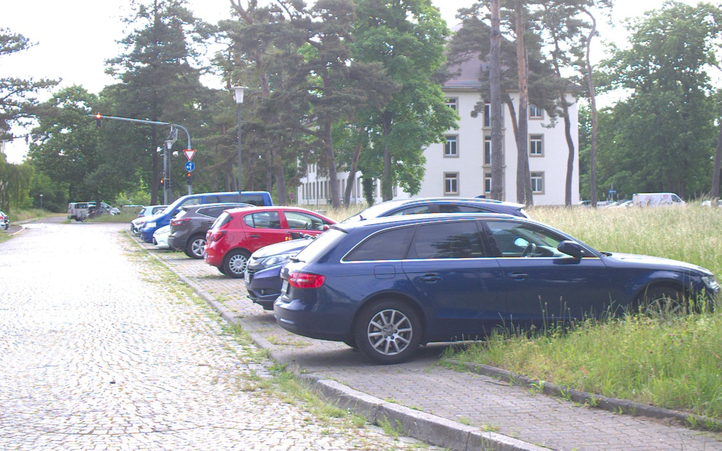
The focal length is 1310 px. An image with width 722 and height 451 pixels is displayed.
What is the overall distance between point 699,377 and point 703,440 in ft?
3.70

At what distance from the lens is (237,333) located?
54.6 ft

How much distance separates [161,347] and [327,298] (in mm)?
2778

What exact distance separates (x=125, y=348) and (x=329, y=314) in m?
2.98

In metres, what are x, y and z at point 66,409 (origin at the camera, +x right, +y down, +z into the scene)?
(-2.26, 1.41, 10.08)

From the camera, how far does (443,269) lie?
12783 millimetres

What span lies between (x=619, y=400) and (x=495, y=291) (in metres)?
3.37

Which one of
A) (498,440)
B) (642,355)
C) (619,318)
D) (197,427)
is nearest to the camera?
(498,440)

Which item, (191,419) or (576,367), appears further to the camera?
(576,367)

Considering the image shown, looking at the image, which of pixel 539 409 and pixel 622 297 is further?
pixel 622 297

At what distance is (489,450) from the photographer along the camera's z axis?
8.23 metres

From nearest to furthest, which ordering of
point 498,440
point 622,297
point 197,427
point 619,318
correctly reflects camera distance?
point 498,440 → point 197,427 → point 619,318 → point 622,297

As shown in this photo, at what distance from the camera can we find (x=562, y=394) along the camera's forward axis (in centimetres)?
1006

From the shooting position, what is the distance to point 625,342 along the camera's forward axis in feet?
35.3

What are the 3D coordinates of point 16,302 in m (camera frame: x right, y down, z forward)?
(-5.42, 1.21, 20.65)

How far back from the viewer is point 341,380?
11801mm

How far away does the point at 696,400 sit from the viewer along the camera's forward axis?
8.99 m

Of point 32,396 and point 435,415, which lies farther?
point 32,396

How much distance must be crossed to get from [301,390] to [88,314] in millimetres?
7919

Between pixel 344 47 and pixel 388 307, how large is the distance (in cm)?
5840

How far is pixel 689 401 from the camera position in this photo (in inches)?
354

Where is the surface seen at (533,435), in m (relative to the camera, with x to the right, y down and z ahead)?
(1.14, 1.38, 8.69)

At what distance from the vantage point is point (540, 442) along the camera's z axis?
8353 mm
